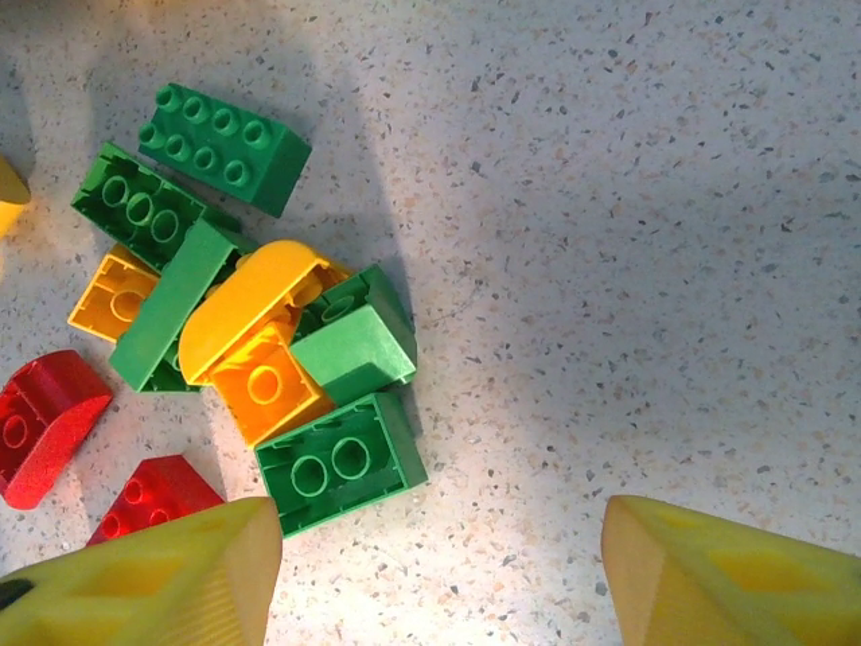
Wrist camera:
Between the red lego seen at x=55, y=397 and the green brick seen at x=210, y=140, which would min() with key set to pixel x return, the red lego seen at x=55, y=397 or the green brick seen at x=210, y=140?
1) the red lego
2) the green brick
1

To touch the green brick seen at x=210, y=140 and then the red lego seen at x=55, y=397, should the gripper travel to the left or right?
1) left
2) right
1

If this image loads line by line from the top down, which of the green brick seen at x=210, y=140 or the red lego seen at x=55, y=397 appears on screen first?
1) the red lego
2) the green brick
2

